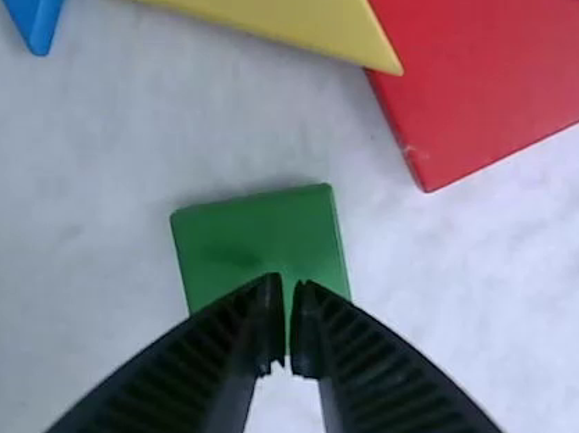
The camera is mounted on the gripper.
> Please tell me the depth of pixel (382, 47) as seen from the camera.
12.4 centimeters.
> Give me the direct distance from pixel (529, 251) to pixel (382, 47).
5.8 centimeters.
> how far is pixel (265, 267) from pixel (392, 36) in real life
5.5 centimeters.
> what is distance between pixel (501, 4) and pixel (175, 215)
8.0 centimeters.
> Estimate the distance from the camera to pixel (175, 215).
13.4 centimeters.
> Please report the distance between the lens and pixel (501, 4).
12.5 centimeters.
> Depth of pixel (392, 36) from the viewer?
12.6 centimeters.
> Check whether the distance from the camera to pixel (529, 251) exceeds 10 centimeters. True or false?
True.
